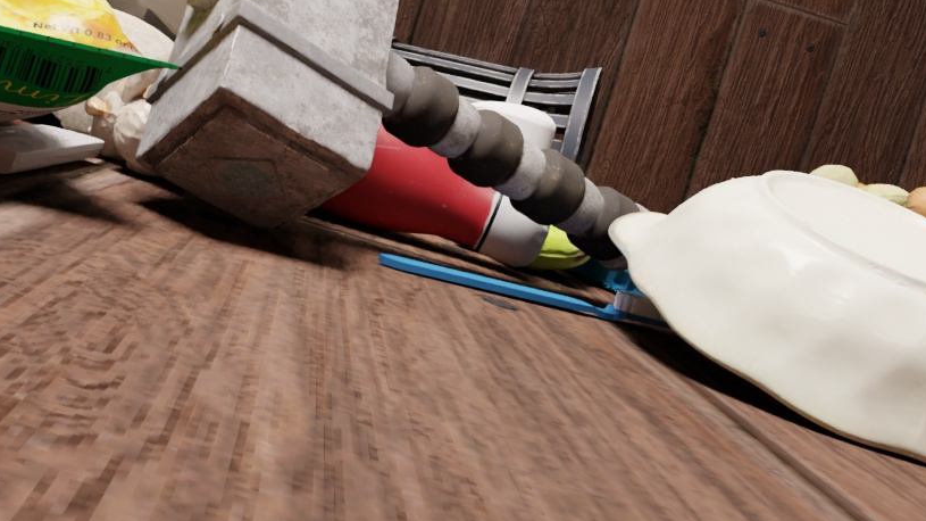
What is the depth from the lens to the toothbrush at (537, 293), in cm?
51.1
